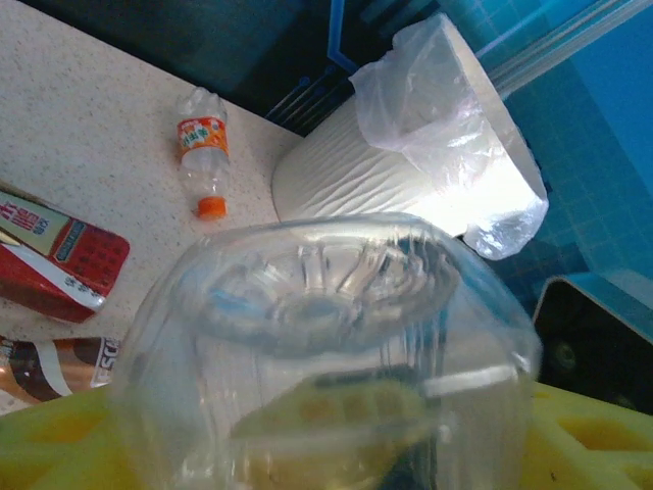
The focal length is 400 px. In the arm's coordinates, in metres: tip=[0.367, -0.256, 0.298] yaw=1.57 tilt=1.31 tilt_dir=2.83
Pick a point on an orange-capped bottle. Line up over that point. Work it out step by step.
Orange-capped bottle: pixel (204, 153)
Spot straight below the gripper: left of the image
Gap right in the image ≈ 0.037 m
Gap up in the image ≈ 0.323 m
Image right, in the arm's axes = (cos(yaw), sin(yaw)) = (cos(1.57), sin(1.57)) = (0.001, 1.000)
Image up, in the arm's axes = (-sin(yaw), cos(yaw)) = (-1.000, 0.001)
Move = gap right × image right + gap up × image up = 0.037 × (0.001, 1.000) + 0.323 × (-1.000, 0.001) = (-0.323, 0.037) m
Goal = tip + move = (0.367, -0.256) + (-0.323, 0.037) = (0.044, -0.219) m
Distance to move = √((-0.323)² + 0.037²) = 0.325 m
Lined up already (within 0.02 m)? 0.325 ≥ 0.02, so no
